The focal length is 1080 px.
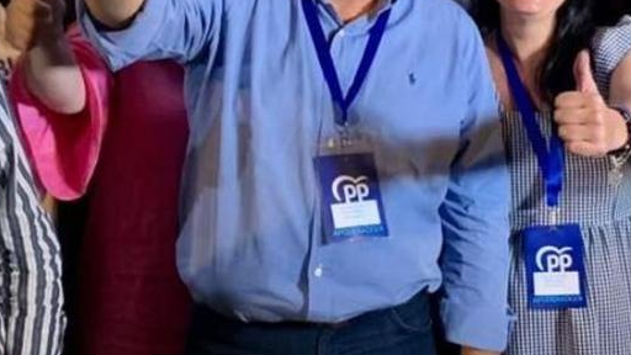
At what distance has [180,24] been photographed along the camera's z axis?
172cm

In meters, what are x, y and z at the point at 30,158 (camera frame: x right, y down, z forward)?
(-0.51, -0.04, 1.96)

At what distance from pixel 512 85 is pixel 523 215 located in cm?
25

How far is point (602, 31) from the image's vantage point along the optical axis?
199cm

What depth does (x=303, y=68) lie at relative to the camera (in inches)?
71.7

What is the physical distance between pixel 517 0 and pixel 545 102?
0.66 ft

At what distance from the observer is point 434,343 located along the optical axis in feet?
6.59

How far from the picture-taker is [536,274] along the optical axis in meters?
2.00

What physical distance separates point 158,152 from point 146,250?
196 mm

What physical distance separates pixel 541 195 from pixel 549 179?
0.14ft

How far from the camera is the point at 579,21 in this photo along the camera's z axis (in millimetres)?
2028

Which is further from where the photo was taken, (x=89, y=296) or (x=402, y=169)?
(x=89, y=296)

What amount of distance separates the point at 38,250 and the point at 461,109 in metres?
0.76

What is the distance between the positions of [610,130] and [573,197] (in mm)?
321

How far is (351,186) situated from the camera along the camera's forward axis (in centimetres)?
181

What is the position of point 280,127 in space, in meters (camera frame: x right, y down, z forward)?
(-0.06, -0.08, 1.81)

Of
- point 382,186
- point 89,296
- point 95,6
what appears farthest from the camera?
point 89,296

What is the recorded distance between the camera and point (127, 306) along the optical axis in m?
2.16

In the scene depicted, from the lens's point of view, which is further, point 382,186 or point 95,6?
point 382,186

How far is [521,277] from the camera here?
2017mm

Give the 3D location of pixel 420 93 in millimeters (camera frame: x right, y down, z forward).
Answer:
(184, -147, 1861)

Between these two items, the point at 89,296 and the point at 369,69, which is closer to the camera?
the point at 369,69

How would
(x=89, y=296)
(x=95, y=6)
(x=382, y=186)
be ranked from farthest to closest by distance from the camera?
1. (x=89, y=296)
2. (x=382, y=186)
3. (x=95, y=6)
